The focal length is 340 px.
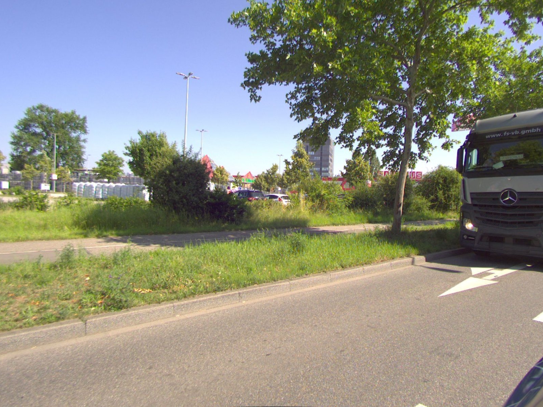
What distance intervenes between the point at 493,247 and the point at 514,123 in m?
2.98

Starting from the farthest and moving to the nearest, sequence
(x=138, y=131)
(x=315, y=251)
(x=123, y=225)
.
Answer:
1. (x=138, y=131)
2. (x=123, y=225)
3. (x=315, y=251)

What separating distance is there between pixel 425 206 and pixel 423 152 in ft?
49.6

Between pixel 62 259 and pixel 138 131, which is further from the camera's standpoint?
pixel 138 131

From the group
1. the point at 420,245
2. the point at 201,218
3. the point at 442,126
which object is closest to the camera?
the point at 420,245

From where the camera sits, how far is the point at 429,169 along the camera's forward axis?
29.1m

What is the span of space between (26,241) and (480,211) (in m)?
12.5

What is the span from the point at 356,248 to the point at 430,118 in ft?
22.4

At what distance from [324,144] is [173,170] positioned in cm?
657

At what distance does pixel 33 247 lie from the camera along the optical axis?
884 cm

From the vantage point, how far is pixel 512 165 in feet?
26.2

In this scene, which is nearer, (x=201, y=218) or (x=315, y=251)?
(x=315, y=251)

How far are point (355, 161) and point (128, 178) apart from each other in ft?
182

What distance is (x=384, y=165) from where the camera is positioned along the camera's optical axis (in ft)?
46.0

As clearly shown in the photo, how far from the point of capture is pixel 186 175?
14702mm

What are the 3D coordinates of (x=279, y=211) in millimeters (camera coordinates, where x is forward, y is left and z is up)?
(17887, -399, -433)

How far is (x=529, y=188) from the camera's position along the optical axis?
7739 millimetres

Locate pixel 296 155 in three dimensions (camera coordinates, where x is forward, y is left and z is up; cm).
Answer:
(2912, -217, 400)

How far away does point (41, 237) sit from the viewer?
33.2ft

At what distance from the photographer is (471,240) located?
346 inches

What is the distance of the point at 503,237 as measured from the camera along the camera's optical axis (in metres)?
8.29

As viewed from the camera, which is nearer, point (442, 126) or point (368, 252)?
point (368, 252)

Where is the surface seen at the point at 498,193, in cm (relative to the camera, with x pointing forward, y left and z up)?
(821, -555, 24)
